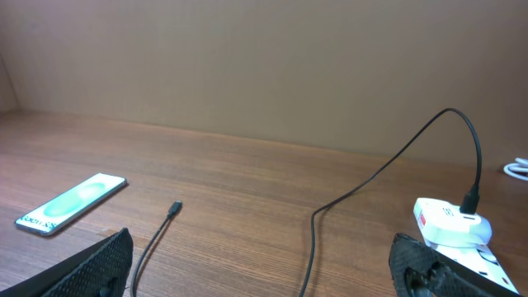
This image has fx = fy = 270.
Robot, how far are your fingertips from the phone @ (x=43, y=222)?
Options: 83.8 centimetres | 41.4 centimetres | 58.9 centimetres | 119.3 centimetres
41.4 centimetres
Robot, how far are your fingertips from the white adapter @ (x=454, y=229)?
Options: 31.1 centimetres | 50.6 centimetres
31.1 centimetres
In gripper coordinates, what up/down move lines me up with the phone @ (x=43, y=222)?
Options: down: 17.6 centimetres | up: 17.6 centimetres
down: 17.6 centimetres
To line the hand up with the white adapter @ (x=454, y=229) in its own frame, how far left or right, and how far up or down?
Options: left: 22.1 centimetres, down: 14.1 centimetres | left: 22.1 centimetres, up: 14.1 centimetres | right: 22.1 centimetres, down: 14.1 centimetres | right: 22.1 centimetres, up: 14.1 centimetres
right: 22.1 centimetres, down: 14.1 centimetres
